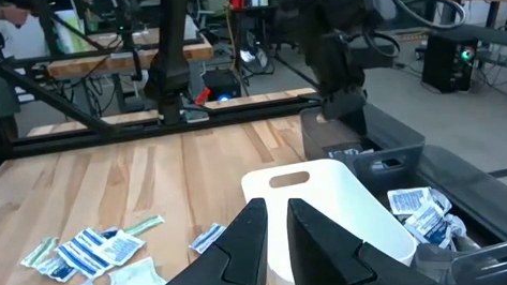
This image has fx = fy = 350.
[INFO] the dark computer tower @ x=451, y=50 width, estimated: 0.4 meters.
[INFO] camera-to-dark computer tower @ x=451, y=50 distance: 2.9 meters.
